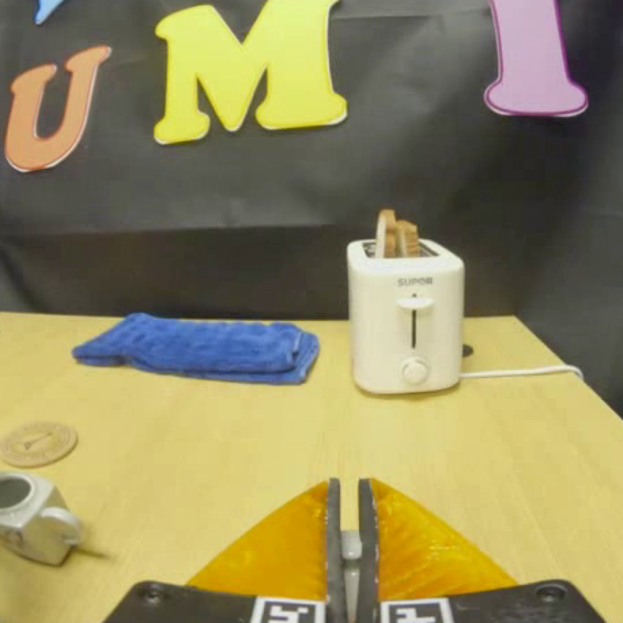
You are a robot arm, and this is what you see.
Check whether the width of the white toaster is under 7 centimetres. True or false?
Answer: false
